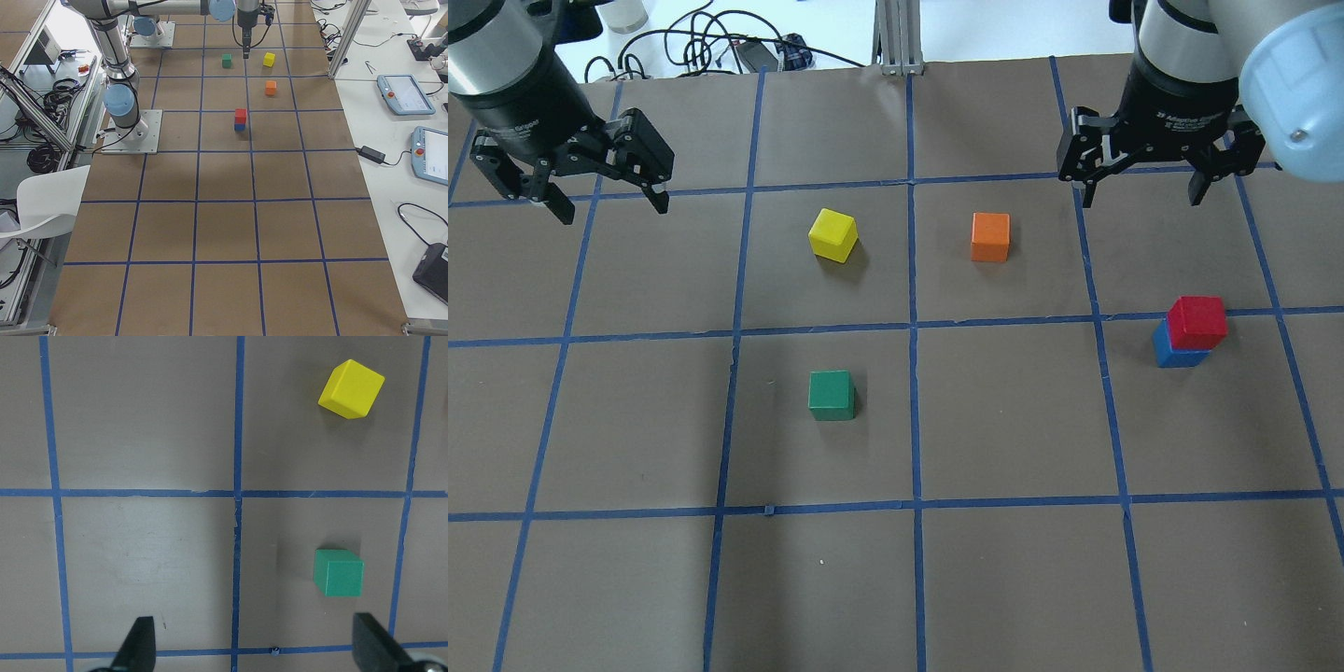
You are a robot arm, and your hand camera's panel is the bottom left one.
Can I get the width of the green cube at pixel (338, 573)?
6.6 centimetres
